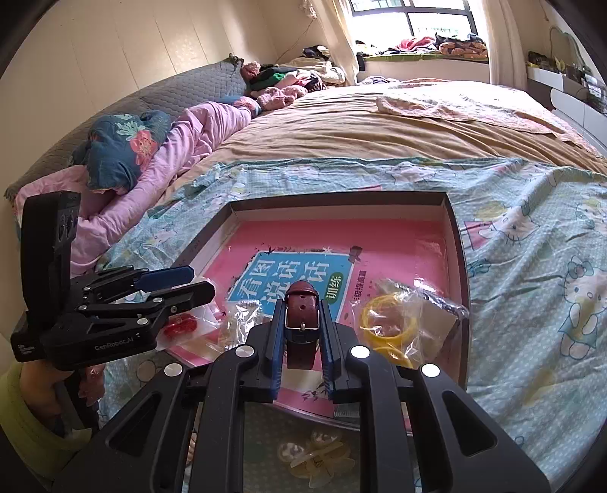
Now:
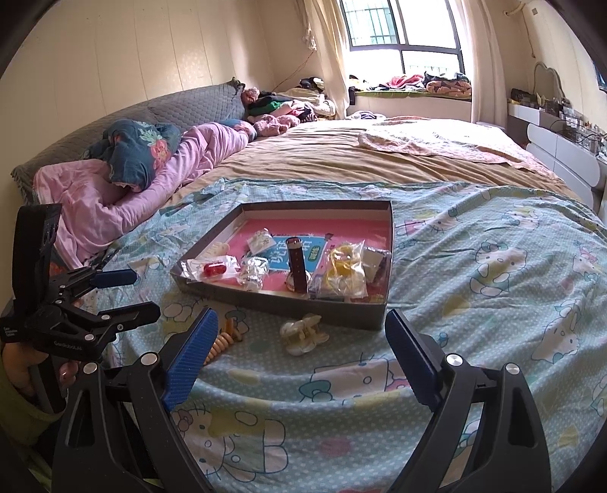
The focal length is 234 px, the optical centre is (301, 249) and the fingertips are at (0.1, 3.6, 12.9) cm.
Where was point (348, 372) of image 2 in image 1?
out of view
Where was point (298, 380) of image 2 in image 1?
out of view
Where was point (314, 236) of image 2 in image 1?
[332, 252]
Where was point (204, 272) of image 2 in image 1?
[164, 336]
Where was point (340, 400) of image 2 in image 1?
out of view
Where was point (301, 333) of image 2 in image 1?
[309, 464]
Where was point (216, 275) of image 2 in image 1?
[182, 336]
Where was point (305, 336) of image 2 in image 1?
[315, 467]
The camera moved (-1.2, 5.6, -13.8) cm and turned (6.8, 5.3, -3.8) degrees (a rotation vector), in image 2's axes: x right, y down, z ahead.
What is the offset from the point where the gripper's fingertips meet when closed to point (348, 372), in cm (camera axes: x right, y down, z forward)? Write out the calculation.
Match in image 1: out of view, so can't triangulate
Depth by eye ≈ 18.4 cm
Right of the camera ≈ 4.2 cm
Down from the camera ≈ 10.9 cm
Offset = (right, down, depth) − fingertips = (4.2, 10.9, 18.4) − (0.1, 3.6, 12.9) = (4.1, 7.3, 5.5) cm
Between the fingers? no
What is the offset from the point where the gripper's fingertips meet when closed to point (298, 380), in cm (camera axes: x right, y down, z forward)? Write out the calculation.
Match in image 1: out of view, so can't triangulate
Depth by eye ≈ 18.3 cm
Right of the camera ≈ -0.2 cm
Down from the camera ≈ 11.6 cm
Offset = (right, down, depth) − fingertips = (-0.2, 11.6, 18.3) − (0.1, 3.6, 12.9) = (-0.3, 8.0, 5.4) cm
Between the fingers? no
